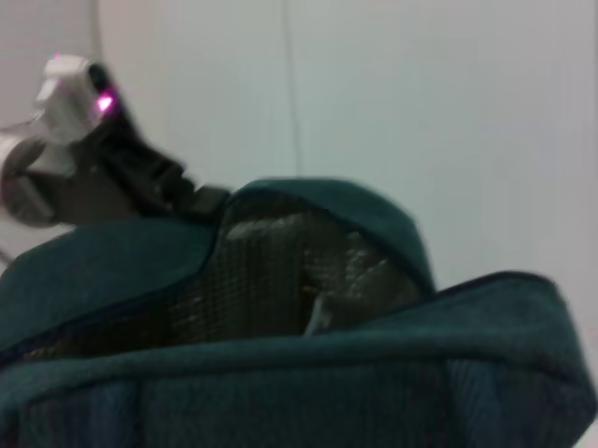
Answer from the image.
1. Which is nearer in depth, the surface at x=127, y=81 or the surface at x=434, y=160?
The surface at x=434, y=160
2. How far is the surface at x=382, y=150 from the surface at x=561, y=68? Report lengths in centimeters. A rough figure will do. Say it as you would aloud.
Twenty centimetres
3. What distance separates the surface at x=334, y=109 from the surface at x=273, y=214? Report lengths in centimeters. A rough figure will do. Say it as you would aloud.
Forty-four centimetres
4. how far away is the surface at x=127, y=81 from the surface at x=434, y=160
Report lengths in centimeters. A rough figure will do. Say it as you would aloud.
Eighty centimetres
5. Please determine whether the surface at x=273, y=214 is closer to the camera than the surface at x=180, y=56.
Yep
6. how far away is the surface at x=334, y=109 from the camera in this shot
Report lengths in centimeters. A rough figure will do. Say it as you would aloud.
Sixty-six centimetres
